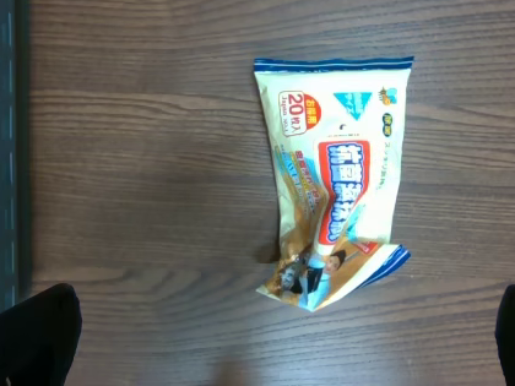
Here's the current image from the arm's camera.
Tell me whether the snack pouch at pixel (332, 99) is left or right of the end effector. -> That's right.
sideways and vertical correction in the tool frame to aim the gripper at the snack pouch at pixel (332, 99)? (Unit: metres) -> Move 0.043 metres right and 0.023 metres down.
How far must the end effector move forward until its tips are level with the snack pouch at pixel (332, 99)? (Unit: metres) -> Around 0.248 metres to go.
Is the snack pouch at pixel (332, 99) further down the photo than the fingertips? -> No.
